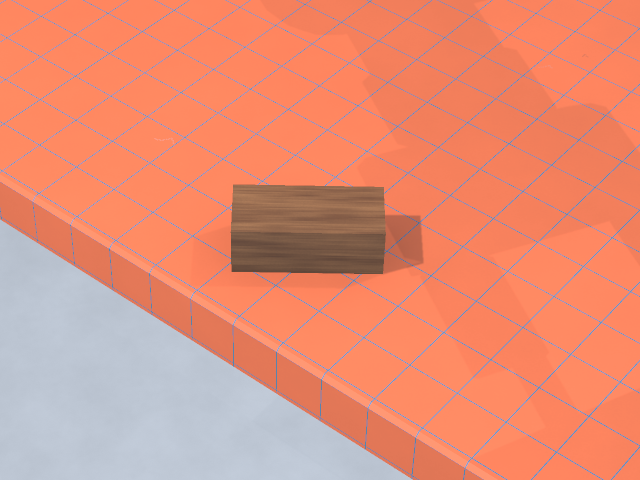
How far does the block near 308,229 lie from the point of view of this shot?
[A] 267 centimetres
[B] 72 centimetres
[C] 138 centimetres
Answer: [B]
How far does the spot at pixel 335,231 lie from the point of view of this shot?
[A] 72 centimetres
[B] 146 centimetres
[C] 35 centimetres
[D] 17 centimetres
Answer: [A]
How far does the spot at pixel 293,208 lie from the point of view of this shot?
[A] 38 centimetres
[B] 73 centimetres
Answer: [B]
How far does the spot at pixel 316,247 lie from the point of view of this shot?
[A] 122 centimetres
[B] 72 centimetres
Answer: [B]
How far does the spot at pixel 363,210 lie from the point of view of this shot?
[A] 73 centimetres
[B] 154 centimetres
Answer: [A]
How far does the spot at pixel 334,218 lie from the point of view of this shot?
[A] 201 centimetres
[B] 143 centimetres
[C] 72 centimetres
[D] 102 centimetres
Answer: [C]
depth from camera for the spot at pixel 588,15
[A] 34 centimetres
[B] 87 centimetres
[C] 140 centimetres
[D] 55 centimetres
Answer: [B]
